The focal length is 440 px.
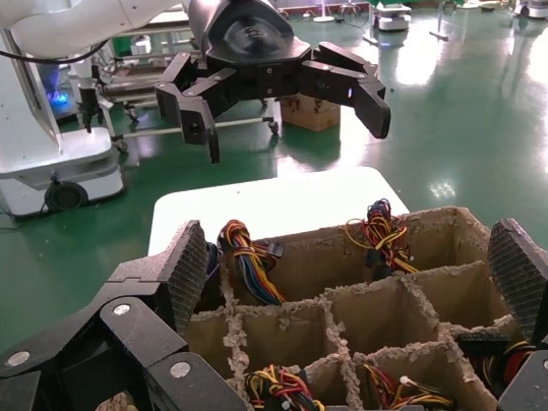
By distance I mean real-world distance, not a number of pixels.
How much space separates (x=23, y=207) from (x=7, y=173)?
207 millimetres

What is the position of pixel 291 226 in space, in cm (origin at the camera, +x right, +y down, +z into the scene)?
(4.2, 4.8, 101.3)

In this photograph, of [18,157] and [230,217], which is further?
[18,157]

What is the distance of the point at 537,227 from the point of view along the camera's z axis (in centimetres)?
215.7

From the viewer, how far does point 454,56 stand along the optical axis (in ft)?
15.622

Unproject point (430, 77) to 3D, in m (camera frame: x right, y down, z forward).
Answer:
(1.534, -1.250, 4.210)

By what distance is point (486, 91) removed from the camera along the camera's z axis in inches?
150.56

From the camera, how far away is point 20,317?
1.929m

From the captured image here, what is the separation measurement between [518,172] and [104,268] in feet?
7.923

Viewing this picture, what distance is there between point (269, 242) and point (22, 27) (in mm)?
383

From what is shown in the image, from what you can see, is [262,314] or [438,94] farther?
[438,94]

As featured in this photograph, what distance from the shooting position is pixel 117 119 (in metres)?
3.900

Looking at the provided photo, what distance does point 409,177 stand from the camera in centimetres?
267.1

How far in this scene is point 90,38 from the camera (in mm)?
569

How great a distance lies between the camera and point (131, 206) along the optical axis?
103.90 inches

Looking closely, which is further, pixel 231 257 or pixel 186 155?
pixel 186 155

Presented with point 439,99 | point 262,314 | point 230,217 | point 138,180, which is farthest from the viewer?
point 439,99

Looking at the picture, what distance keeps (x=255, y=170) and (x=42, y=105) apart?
122.4 cm

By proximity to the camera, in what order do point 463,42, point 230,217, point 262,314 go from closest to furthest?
point 262,314
point 230,217
point 463,42

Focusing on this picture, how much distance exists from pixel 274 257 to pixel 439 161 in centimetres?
260.1

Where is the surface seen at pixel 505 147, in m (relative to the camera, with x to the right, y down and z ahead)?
(1.599, -0.405, 2.913)

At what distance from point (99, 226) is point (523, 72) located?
4.068m

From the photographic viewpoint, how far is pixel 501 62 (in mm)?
4510
